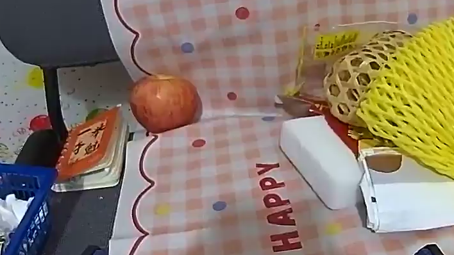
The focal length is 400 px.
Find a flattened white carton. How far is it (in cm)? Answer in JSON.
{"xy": [410, 200], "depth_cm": 28.7}
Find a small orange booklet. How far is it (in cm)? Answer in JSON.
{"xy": [93, 149], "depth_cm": 39.3}
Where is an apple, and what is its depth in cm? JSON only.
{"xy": [165, 102], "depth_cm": 43.9}
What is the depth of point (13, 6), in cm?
39.2
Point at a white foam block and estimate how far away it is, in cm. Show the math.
Position in the image: (317, 156)
Opposite edges: (302, 177), (345, 144)
Apparent size = sqrt((345 - 302)**2 + (177 - 144)**2) = 54 px
Actual size ~ 4.7 cm
Depth = focal length * actual size / apparent size = 400 * 4.7 / 54 = 34.8 cm
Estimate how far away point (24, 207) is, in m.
0.314
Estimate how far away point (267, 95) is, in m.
0.496
